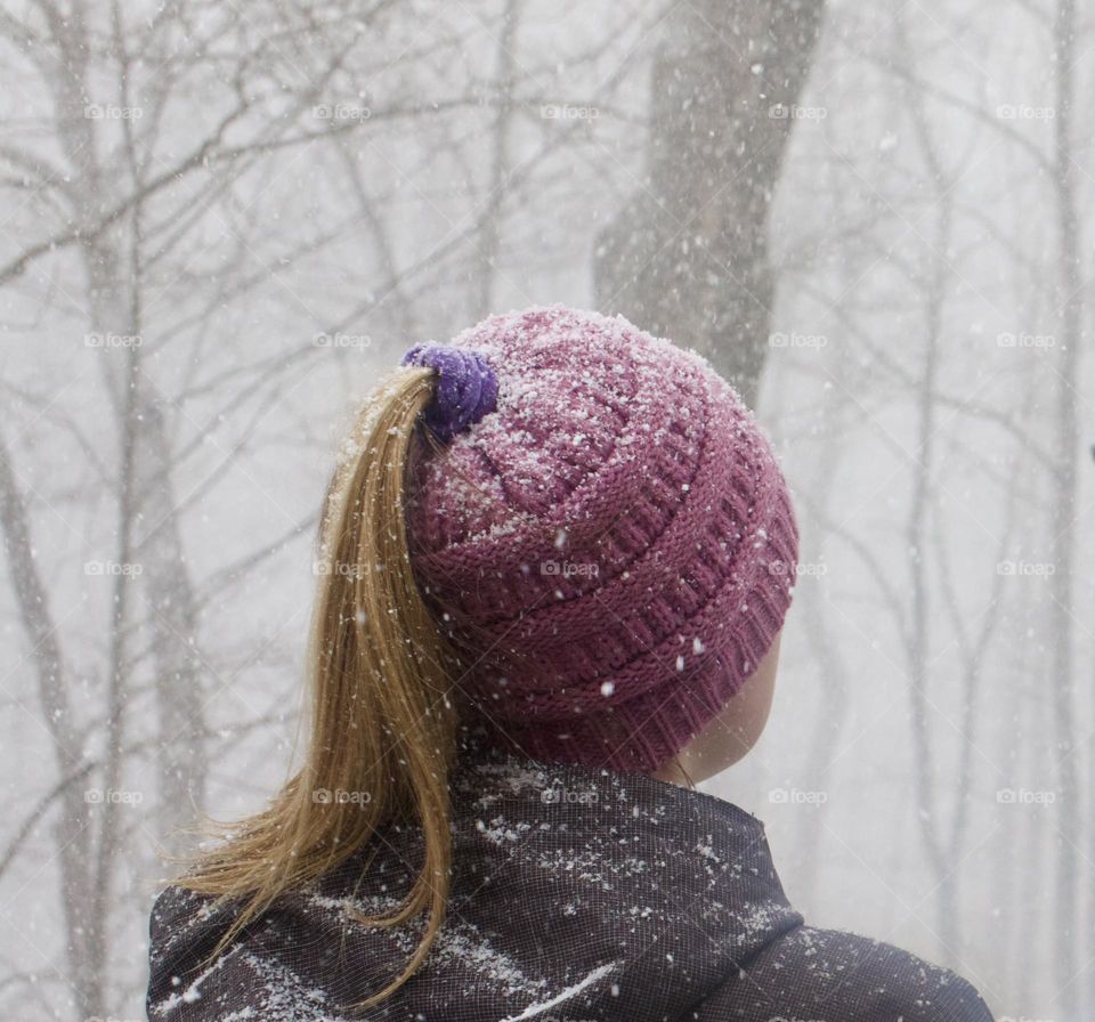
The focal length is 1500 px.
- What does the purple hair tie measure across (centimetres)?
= 4.8
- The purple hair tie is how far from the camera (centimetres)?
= 83.6
